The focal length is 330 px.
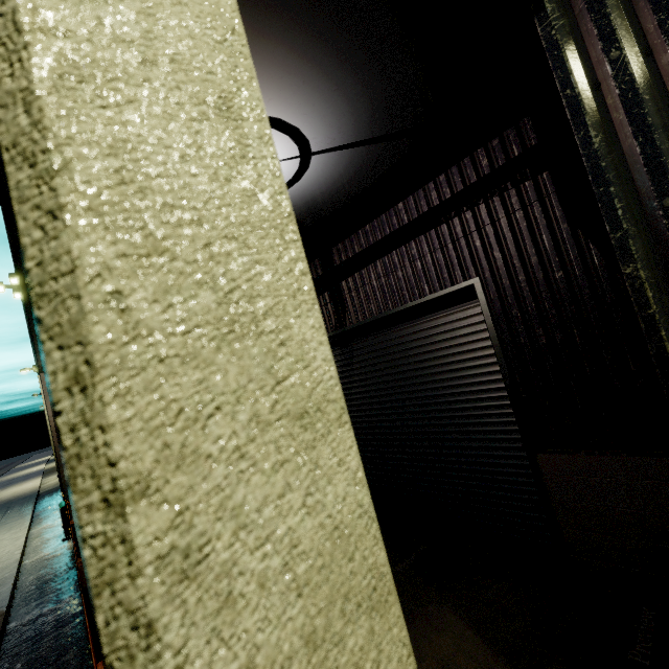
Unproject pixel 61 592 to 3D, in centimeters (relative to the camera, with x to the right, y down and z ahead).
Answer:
(-622, 586, 761)

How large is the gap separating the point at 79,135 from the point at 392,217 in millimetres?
4810

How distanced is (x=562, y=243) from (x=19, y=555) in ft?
52.3

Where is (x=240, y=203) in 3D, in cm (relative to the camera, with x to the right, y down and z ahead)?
(-9, -13, 33)

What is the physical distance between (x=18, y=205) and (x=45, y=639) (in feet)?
30.7

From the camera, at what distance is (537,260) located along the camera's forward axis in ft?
11.4

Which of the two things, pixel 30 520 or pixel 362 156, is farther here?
pixel 30 520

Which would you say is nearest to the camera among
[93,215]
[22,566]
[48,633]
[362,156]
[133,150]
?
[93,215]

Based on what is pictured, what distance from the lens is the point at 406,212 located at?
4543 mm

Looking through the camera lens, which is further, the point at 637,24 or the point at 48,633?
the point at 48,633

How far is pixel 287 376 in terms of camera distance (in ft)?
1.05

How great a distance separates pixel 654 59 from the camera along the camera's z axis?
52.3 inches

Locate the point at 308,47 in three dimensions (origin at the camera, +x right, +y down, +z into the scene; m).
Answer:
(-0.15, -1.73, 2.01)

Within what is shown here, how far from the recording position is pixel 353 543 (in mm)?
324

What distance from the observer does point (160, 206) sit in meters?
0.28

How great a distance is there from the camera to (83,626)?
19.8 ft

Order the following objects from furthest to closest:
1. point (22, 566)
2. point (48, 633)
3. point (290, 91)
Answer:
1. point (22, 566)
2. point (48, 633)
3. point (290, 91)

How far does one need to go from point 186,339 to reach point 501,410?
4.70 meters

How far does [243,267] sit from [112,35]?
22 cm

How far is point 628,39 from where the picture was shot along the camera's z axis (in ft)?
4.50

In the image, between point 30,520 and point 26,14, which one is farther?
point 30,520

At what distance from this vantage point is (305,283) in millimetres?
362

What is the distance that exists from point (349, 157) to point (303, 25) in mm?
1393
